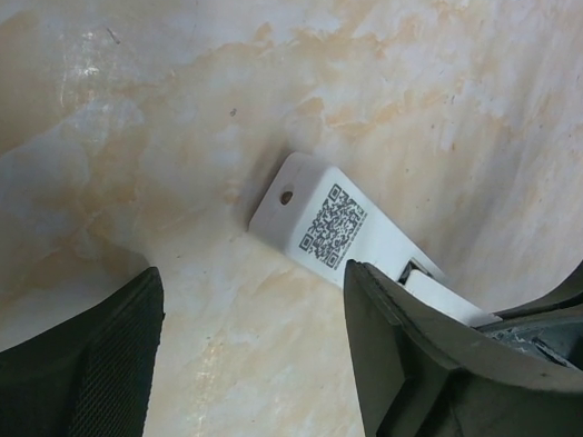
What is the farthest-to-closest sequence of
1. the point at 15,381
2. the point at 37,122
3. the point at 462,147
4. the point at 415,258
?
the point at 462,147 → the point at 415,258 → the point at 37,122 → the point at 15,381

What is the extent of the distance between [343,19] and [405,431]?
0.443 ft

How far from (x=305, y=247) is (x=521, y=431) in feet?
0.363

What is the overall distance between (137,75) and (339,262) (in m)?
0.101

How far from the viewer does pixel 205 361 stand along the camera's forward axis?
0.595 feet

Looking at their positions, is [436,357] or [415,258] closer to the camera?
[436,357]

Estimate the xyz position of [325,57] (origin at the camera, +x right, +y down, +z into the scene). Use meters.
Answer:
(0.012, -0.057, 0.171)

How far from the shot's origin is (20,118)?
0.347 ft

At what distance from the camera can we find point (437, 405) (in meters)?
0.081

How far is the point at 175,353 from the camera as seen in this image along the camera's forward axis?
168 millimetres

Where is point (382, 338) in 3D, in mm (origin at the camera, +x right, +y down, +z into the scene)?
(20, 27, 111)

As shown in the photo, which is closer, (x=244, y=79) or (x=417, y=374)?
(x=417, y=374)

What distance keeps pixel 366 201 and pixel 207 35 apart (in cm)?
8.5

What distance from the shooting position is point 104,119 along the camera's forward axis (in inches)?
4.74

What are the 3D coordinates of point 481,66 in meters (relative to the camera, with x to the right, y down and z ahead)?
(0.100, -0.080, 0.258)

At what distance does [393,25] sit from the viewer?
0.632 feet

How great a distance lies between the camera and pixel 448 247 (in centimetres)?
31.1

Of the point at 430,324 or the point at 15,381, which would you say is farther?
the point at 430,324

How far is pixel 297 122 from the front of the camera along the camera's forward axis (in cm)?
17.3

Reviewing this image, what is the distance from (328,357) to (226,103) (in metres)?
0.153

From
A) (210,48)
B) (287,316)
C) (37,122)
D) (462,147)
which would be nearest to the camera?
(37,122)

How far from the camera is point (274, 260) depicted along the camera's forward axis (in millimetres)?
190
